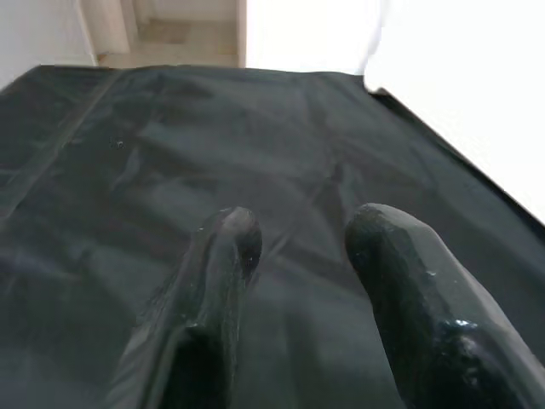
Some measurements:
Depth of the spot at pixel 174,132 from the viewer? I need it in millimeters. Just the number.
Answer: 372
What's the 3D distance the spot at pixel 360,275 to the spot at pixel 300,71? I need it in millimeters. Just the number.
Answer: 488
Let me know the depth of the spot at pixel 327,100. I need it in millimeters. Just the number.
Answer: 495
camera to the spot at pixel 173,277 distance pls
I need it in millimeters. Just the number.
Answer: 68
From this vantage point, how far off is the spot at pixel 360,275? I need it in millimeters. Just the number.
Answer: 93
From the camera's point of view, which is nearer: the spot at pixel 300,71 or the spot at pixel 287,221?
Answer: spot at pixel 287,221
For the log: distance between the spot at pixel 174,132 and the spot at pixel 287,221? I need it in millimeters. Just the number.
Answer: 173
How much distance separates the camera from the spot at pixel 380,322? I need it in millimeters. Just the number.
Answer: 81
